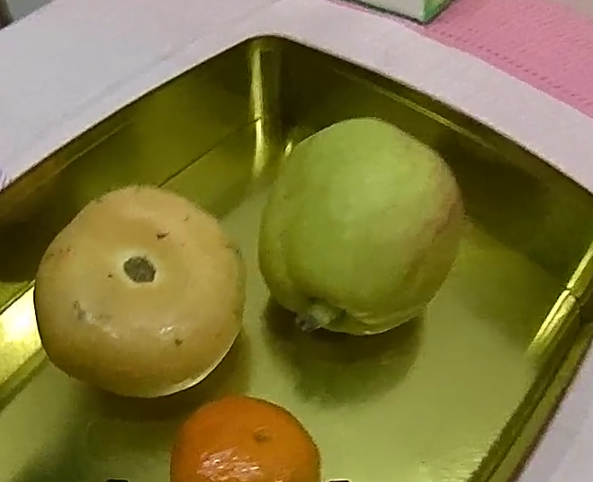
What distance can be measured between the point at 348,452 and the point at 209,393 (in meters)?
0.050

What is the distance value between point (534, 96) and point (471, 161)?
13.2cm

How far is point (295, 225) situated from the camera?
16.5cm

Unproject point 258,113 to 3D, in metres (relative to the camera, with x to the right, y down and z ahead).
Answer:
(-0.017, -0.062, 0.263)

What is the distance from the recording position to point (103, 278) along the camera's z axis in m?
0.150

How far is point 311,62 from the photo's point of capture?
0.232m

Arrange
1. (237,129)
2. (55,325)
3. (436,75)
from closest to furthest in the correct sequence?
(55,325) → (237,129) → (436,75)

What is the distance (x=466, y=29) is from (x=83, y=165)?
0.907 ft

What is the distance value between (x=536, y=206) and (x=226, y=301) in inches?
4.81

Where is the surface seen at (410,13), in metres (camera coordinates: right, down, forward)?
(0.080, -0.156, 0.351)

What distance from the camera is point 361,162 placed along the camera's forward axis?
16.1cm

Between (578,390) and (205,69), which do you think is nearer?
(578,390)

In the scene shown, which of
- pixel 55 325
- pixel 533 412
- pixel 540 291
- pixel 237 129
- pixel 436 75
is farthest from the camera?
pixel 436 75

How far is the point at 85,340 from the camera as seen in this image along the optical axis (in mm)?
140

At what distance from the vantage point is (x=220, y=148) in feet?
0.833

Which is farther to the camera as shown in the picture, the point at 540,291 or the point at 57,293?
the point at 540,291

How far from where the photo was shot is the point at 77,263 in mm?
150

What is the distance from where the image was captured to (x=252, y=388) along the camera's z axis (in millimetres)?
178

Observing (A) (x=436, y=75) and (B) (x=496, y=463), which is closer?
(B) (x=496, y=463)

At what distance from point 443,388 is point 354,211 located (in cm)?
7.1

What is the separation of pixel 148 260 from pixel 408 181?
7.9 cm

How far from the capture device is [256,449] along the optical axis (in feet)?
0.434

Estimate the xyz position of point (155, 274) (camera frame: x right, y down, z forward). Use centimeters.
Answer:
(-4.1, 0.9, 15.8)
